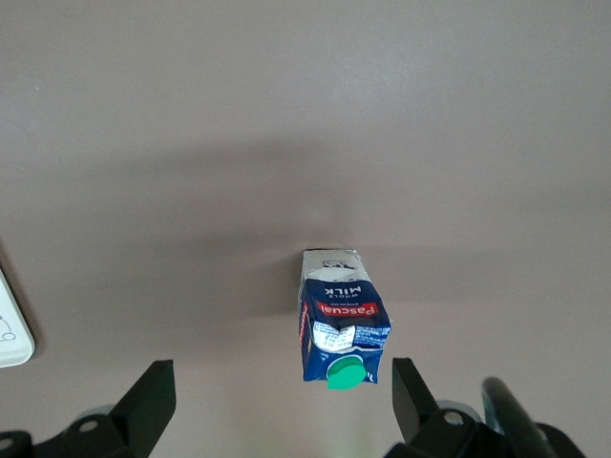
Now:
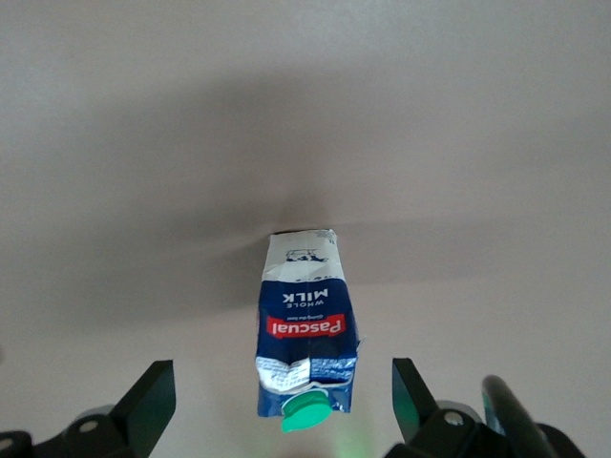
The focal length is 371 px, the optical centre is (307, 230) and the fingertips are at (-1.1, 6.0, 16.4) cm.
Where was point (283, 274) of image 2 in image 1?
[322, 275]
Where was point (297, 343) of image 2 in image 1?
[342, 317]
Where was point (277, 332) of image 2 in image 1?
[324, 311]
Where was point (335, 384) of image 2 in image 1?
[372, 348]
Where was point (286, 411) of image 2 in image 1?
[332, 370]
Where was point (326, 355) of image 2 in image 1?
[367, 324]
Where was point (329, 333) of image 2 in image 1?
[366, 314]
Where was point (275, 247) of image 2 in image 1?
[310, 258]
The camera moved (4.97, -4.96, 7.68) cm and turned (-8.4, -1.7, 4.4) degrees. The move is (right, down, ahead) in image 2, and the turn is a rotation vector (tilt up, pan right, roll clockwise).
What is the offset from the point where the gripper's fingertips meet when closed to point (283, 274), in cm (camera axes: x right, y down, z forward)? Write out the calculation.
Same point in image 1: (322, 275)
Lens distortion: small
Corrected for the turn = (322, 275) rotated by (8.4, 1.7, -4.4) degrees = (334, 219)
Shift in y = 219 - 274 = -55 px
Pixels from centre = 219 - 230 = -11 px
Depth = (focal length · move down - pixels from centre · move ahead) / shift = (371 · (-4.96) - (-11) · 7.68) / (-55) = (-1840.16 - (-84.48)) / (-55) = -1755.68 / (-55) = 31.9 cm
Right of the camera = (x - centre x) · depth / focal length = (283 - 307) · 31.9 / 371 = -2.1 cm
Down from the camera = (y - centre y) · depth / focal length = (274 - 230) · 31.9 / 371 = 3.8 cm
From the fingertips = (right, down, depth) - fingertips = (-2.1, 3.8, 31.9) - (-1.1, 6.0, 16.4) = (-1.0, -2.2, 15.5) cm
Between the fingers? no
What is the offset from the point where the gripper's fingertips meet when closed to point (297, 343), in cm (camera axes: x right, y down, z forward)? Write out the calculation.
Same point in image 1: (342, 317)
Lens distortion: small
Corrected for the turn = (342, 317) rotated by (8.4, 1.7, -4.4) degrees = (357, 258)
Shift in y = 258 - 343 = -85 px
Pixels from centre = 258 - 230 = 28 px
Depth = (focal length · move down - pixels from centre · move ahead) / shift = (371 · (-4.96) - 28 · 7.68) / (-85) = (-1840.16 - 215.04) / (-85) = -2055.2 / (-85) = 24.2 cm
Right of the camera = (x - centre x) · depth / focal length = (297 - 307) · 24.2 / 371 = -0.7 cm
Down from the camera = (y - centre y) · depth / focal length = (343 - 230) · 24.2 / 371 = 7.4 cm
From the fingertips = (right, down, depth) - fingertips = (-0.7, 7.4, 24.2) - (-1.1, 6.0, 16.4) = (0.4, 1.4, 7.8) cm
Between the fingers? no
